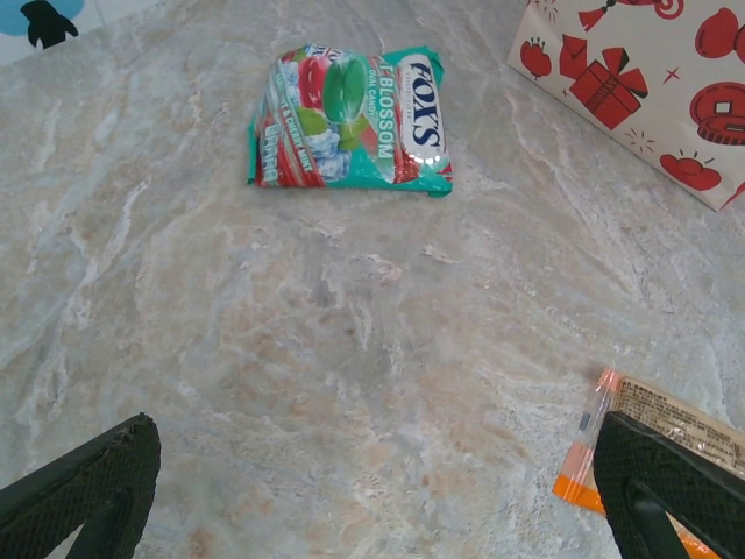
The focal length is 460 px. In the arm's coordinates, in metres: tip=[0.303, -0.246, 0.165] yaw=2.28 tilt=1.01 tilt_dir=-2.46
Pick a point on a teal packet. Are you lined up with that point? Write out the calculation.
Teal packet: pixel (349, 117)
Where the gripper would land if lowered straight down: (362, 502)
Error right in the image ≈ -0.012 m
Error up in the image ≈ 0.241 m
Image right, in the arm's axes = (cos(yaw), sin(yaw)) = (cos(2.28), sin(2.28)) = (-0.651, 0.759)
Image up, in the arm's axes = (-sin(yaw), cos(yaw)) = (-0.759, -0.651)
Move = error right × image right + error up × image up = -0.012 × (-0.651, 0.759) + 0.241 × (-0.759, -0.651) = (-0.175, -0.166) m
Target = tip + move = (0.303, -0.246) + (-0.175, -0.166) = (0.128, -0.412) m
Distance to move = √((-0.175)² + (-0.166)²) = 0.241 m
Lined up (within 0.02 m)? 0.241 ≥ 0.02, so no
